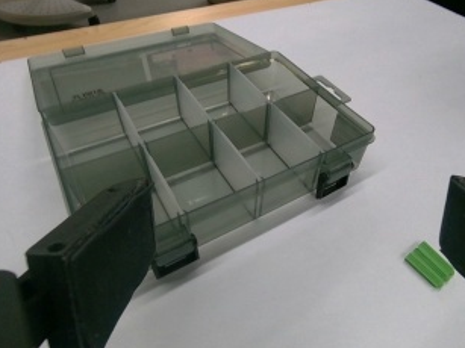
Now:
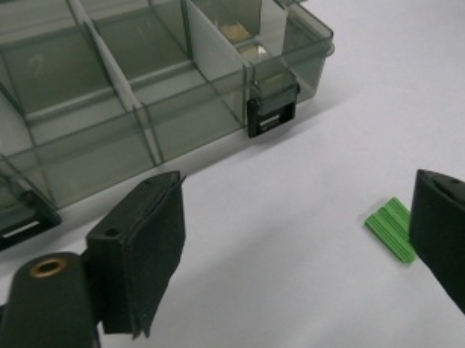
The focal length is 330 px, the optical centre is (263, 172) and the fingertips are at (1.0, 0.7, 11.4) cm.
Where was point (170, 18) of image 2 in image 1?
[255, 116]
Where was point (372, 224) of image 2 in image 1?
[410, 260]
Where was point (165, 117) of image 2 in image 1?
[271, 186]
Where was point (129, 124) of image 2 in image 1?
[252, 192]
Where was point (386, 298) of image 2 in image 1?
[426, 312]
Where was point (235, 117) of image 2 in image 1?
[304, 184]
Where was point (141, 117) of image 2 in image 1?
[259, 187]
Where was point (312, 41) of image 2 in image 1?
[361, 134]
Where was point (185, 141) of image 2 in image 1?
[275, 202]
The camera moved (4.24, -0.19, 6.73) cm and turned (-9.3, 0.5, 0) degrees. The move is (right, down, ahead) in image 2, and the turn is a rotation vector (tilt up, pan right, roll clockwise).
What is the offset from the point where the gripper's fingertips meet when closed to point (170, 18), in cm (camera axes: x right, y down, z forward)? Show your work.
Match in image 1: (255, 116)
Lens distortion: small
Corrected for the turn = (255, 116) rotated by (9.3, -0.5, 0) degrees = (252, 59)
Disparity in x = 252 − 170 = 82 px
Pixels from centre = 252 − 263 = -11 px
Depth = (focal length × move right − pixels from centre × move ahead) / disparity = (330 × 4.24 − (-11) × 6.73) / 82 = (1399.2 − (-74.03)) / 82 = 1473.23 / 82 = 18.0 cm
Right of the camera = (x − centre x) × depth / focal length = (170 − 263) × 18.0 / 330 = -5.1 cm
Down from the camera = (y − centre y) × depth / focal length = (18 − 172) × 18.0 / 330 = -8.4 cm
Offset = (right, down, depth) − fingertips = (-5.1, -8.4, 18.0) − (1.0, 0.7, 11.4) = (-6.1, -9.1, 6.6) cm
Would closing now pinch that exact spot? no
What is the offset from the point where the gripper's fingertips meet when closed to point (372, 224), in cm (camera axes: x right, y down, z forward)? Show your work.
Match in image 1: (410, 260)
Lens distortion: small
Corrected for the turn = (410, 260) rotated by (9.3, -0.5, 0) degrees = (402, 204)
Disparity in x = 402 − 372 = 30 px
Pixels from centre = 402 − 263 = 139 px
Depth = (focal length × move right − pixels from centre × move ahead) / disparity = (330 × 4.24 − 139 × 6.73) / 30 = (1399.2 − 935.47) / 30 = 463.73 / 30 = 15.5 cm
Right of the camera = (x − centre x) × depth / focal length = (372 − 263) × 15.5 / 330 = 5.1 cm
Down from the camera = (y − centre y) × depth / focal length = (224 − 172) × 15.5 / 330 = 2.4 cm
Offset = (right, down, depth) − fingertips = (5.1, 2.4, 15.5) − (1.0, 0.7, 11.4) = (4.1, 1.7, 4.1) cm
Would closing now pinch that exact spot? no
